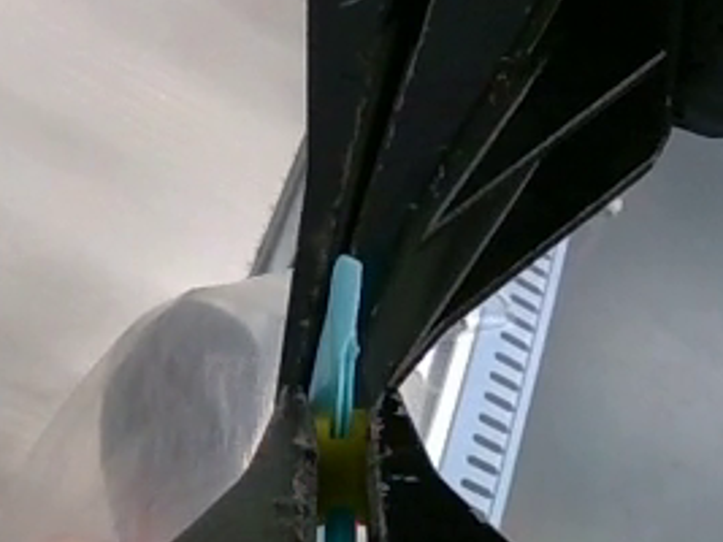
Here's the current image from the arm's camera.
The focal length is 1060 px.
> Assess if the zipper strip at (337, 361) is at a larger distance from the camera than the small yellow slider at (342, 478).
yes
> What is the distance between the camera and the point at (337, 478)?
11.0 cm
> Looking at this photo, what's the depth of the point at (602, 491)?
53.2 cm
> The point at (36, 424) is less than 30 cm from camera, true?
no
